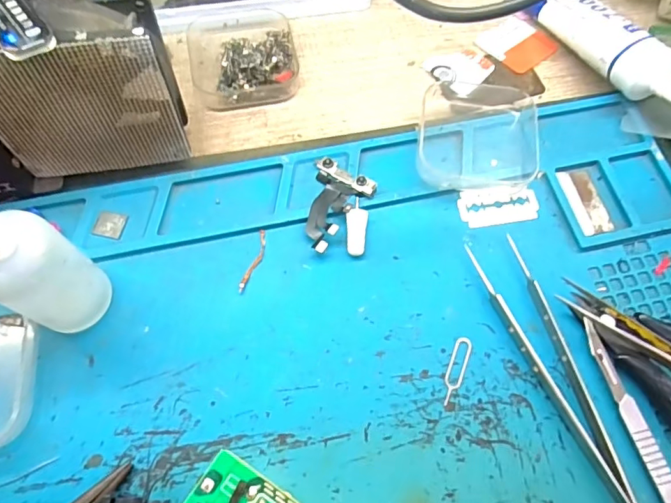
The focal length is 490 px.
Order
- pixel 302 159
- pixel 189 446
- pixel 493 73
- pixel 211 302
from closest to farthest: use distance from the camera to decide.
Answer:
1. pixel 189 446
2. pixel 211 302
3. pixel 302 159
4. pixel 493 73

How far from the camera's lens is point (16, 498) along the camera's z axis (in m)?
0.202

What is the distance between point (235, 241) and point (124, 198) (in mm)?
63

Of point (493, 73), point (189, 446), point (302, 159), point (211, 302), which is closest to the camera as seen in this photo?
point (189, 446)

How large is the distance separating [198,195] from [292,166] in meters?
0.052

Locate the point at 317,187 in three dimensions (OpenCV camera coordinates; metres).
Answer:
(-0.010, -0.034, 0.261)

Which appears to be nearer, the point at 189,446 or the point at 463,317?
the point at 189,446

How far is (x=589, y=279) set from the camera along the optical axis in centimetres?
24.8

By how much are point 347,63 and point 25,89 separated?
0.589 ft

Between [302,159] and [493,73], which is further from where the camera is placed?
[493,73]

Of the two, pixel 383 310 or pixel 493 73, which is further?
pixel 493 73

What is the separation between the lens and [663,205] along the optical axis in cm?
26.3

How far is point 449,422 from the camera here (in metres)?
0.219

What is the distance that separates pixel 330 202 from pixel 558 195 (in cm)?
12.4

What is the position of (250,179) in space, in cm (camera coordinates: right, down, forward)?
(-4.6, -3.9, 26.2)

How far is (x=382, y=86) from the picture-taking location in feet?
0.984

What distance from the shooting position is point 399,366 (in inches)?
8.99

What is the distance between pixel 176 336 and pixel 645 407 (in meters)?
0.218

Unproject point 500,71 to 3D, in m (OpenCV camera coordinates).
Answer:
(0.102, -0.112, 0.303)

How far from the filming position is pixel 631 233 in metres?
0.255

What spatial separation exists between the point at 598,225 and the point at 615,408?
9.5cm

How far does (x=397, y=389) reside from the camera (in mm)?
224

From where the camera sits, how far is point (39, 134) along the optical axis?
225mm
